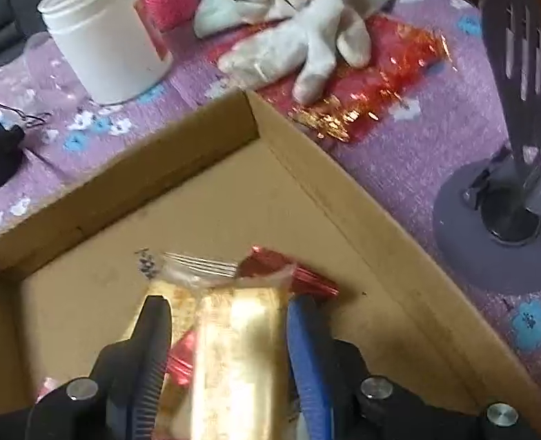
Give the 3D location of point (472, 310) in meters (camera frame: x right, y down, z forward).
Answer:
(0.072, 0.032, 0.136)

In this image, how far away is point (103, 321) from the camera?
211mm

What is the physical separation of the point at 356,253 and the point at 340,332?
0.135 feet

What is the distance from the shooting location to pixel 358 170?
0.237 meters

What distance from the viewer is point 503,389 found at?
0.130 metres

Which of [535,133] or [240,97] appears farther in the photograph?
[240,97]

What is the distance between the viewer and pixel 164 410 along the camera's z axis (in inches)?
6.67

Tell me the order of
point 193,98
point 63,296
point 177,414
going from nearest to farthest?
point 177,414 → point 63,296 → point 193,98

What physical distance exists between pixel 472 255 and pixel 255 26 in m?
0.261

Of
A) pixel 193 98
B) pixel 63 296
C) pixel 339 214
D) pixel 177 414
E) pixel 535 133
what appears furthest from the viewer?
pixel 193 98

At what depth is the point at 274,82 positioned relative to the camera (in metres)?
0.297

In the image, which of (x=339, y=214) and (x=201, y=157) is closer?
(x=339, y=214)

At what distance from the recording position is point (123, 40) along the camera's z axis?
0.304 m

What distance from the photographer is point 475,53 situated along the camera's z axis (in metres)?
0.240

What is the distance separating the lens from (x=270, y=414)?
0.138 m

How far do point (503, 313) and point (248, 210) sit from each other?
143mm

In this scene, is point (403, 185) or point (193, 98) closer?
point (403, 185)

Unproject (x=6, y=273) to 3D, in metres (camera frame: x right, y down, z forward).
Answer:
(-0.169, 0.037, 0.234)

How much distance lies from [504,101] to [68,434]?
149 millimetres

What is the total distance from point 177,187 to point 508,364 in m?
0.204

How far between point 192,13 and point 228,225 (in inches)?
11.02

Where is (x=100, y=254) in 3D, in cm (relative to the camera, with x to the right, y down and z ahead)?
(-10.1, 2.2, 23.9)

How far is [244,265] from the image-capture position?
0.657ft
